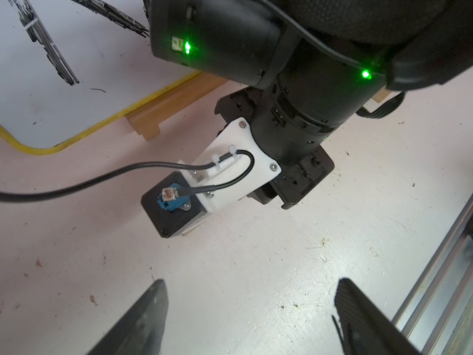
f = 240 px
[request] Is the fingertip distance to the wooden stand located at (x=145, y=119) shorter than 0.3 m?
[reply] yes
